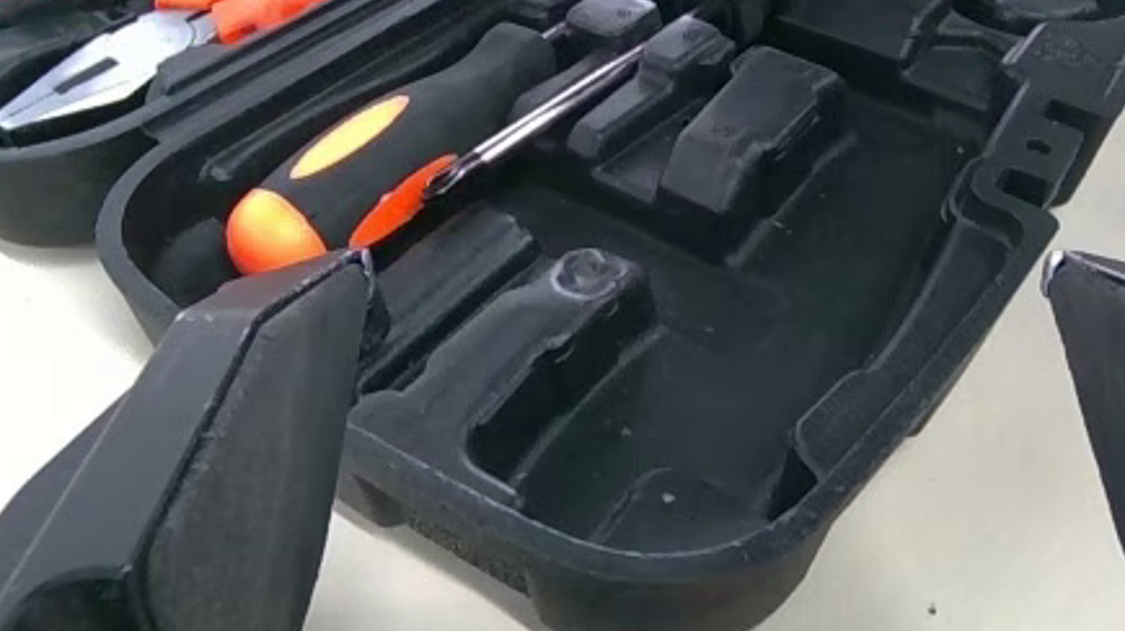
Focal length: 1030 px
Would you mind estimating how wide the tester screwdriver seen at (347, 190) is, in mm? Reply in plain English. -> Side to side, the width of the tester screwdriver seen at (347, 190) is about 19 millimeters.
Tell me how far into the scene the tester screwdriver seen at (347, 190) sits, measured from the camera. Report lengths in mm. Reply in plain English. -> The tester screwdriver seen at (347, 190) appears at a camera distance of 189 millimeters.
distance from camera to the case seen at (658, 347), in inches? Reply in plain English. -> From the lens, the case seen at (658, 347) is about 7.2 inches away.
